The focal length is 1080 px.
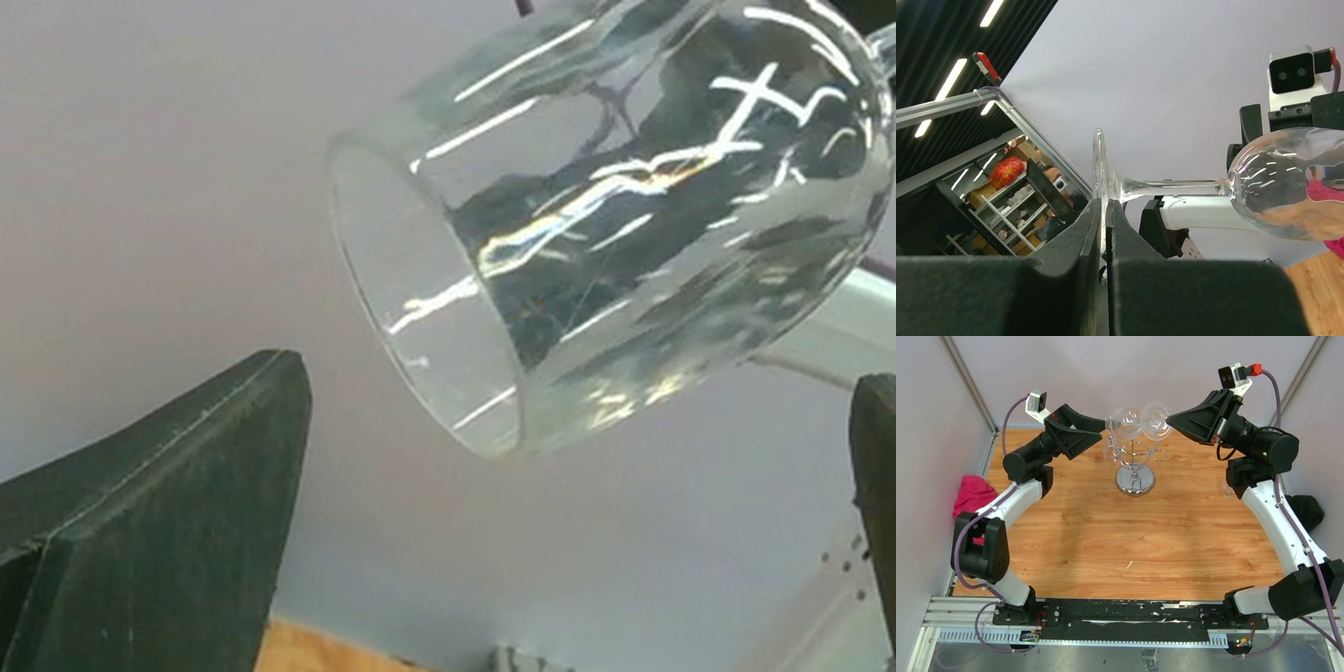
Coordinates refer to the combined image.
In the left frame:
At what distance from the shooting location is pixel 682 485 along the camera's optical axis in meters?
0.922

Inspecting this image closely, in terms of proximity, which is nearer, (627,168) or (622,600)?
(627,168)

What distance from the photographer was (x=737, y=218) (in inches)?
6.69

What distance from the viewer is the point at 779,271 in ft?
0.592

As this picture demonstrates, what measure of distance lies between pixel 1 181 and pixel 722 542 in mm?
649

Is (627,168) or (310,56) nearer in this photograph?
(627,168)

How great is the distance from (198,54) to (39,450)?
0.334 m

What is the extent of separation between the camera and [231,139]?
2.647ft

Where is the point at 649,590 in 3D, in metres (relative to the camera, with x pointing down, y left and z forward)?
(0.223, -0.181, 0.955)

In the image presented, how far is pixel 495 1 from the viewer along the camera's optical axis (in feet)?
2.552

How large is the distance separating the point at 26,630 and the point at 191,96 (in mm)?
756

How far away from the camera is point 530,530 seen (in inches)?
36.63

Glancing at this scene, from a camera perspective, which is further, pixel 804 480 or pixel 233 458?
pixel 804 480

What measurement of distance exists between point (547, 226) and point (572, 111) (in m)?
0.020

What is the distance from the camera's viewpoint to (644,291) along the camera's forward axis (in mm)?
167

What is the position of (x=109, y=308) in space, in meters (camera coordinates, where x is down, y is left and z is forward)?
(-0.023, 0.252, 0.847)

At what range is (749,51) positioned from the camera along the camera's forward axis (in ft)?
0.562

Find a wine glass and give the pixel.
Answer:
(624, 198)
